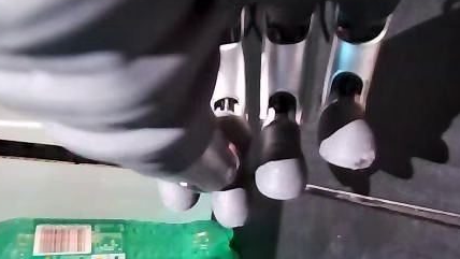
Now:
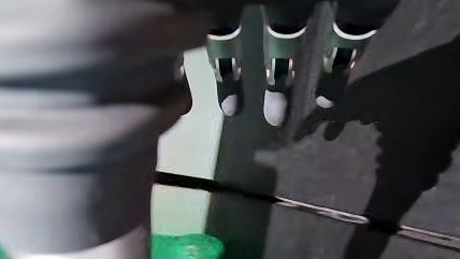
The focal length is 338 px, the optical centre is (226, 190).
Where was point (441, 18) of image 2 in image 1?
out of view
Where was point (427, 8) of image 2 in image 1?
out of view
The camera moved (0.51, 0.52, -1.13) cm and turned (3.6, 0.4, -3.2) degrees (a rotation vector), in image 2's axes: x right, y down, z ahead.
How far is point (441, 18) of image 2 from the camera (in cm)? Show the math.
In image 1: out of view, so can't triangulate
Estimated depth ≈ 18.3 cm
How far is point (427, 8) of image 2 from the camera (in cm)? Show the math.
In image 1: out of view, so can't triangulate
Estimated depth ≈ 19.1 cm
